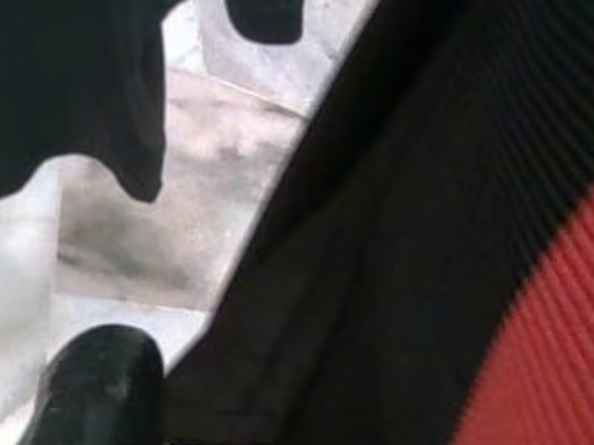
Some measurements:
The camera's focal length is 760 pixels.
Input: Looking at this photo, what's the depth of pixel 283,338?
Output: Approximately 11.6 centimeters
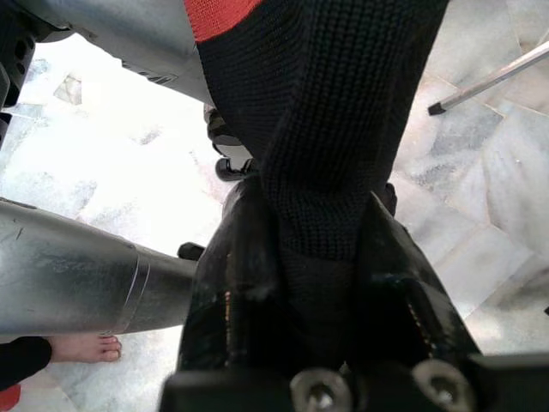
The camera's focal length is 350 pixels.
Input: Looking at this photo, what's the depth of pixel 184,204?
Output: Approximately 94.0 centimeters
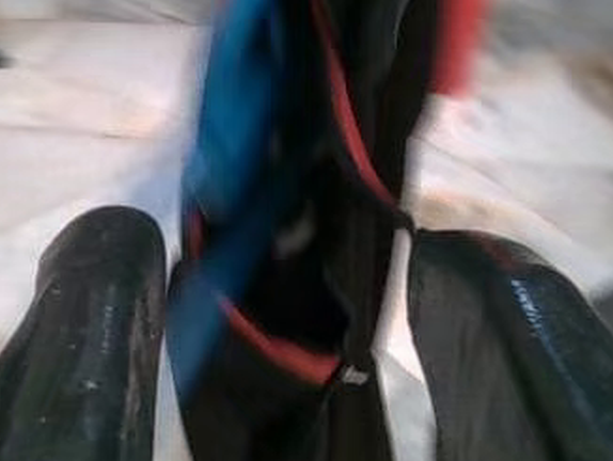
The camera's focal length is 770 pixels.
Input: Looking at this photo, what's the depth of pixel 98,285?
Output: Approximately 7.5 centimeters
